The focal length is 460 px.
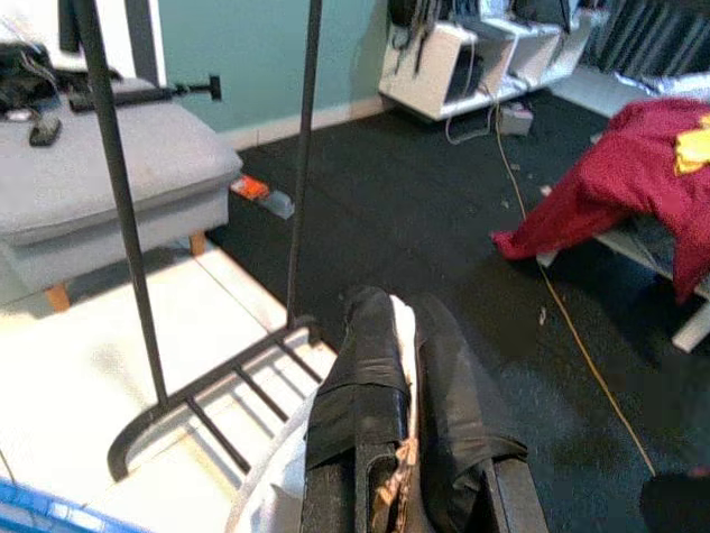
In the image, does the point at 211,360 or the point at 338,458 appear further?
the point at 211,360

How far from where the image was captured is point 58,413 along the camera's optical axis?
87.8cm

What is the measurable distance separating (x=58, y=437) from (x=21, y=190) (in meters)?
0.458

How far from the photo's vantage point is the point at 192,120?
112.7 centimetres

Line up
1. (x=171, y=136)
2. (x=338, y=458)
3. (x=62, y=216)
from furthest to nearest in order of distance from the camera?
(x=171, y=136) > (x=62, y=216) > (x=338, y=458)

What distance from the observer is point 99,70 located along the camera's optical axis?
16.99 inches

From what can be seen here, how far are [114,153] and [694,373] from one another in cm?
145.9

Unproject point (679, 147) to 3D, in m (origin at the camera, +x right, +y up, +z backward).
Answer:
(0.821, 0.302, -1.143)

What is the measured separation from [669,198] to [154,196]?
3.808 feet

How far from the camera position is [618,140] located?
1.175 meters

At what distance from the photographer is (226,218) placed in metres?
1.178

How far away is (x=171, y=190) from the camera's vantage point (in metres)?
0.963

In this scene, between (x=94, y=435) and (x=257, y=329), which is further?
(x=257, y=329)

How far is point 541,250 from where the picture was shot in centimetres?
135.2

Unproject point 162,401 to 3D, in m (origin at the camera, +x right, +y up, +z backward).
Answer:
(-0.334, -0.232, -0.787)

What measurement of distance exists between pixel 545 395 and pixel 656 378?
0.353m

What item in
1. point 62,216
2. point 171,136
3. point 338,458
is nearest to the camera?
point 338,458

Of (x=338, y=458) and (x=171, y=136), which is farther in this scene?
(x=171, y=136)

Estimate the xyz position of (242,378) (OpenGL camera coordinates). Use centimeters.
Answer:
(-22.7, -22.6, -92.1)

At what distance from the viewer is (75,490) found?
0.787 meters

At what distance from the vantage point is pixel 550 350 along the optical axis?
121.5 cm

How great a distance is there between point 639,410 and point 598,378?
0.362ft

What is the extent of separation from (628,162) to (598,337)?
48.5cm
